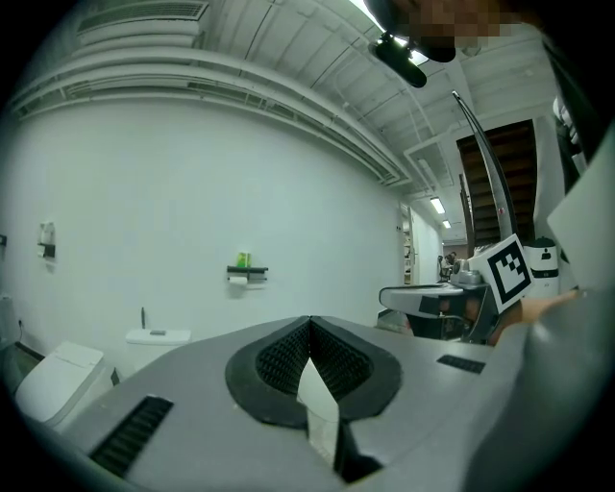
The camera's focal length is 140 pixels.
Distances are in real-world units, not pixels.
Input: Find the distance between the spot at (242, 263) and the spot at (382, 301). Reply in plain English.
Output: Around 1.0 metres, point to point.
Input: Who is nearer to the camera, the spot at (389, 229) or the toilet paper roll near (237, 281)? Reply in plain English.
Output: It's the toilet paper roll near (237, 281).
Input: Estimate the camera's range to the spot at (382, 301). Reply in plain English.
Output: I'd estimate 0.2 metres.
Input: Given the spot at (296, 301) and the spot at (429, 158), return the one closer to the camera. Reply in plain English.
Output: Looks like the spot at (296, 301).
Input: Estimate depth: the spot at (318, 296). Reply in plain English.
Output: 1.4 metres.
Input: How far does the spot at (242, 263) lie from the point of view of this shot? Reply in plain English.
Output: Maybe 1.0 metres.
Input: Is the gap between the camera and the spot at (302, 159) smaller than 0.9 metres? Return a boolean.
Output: false
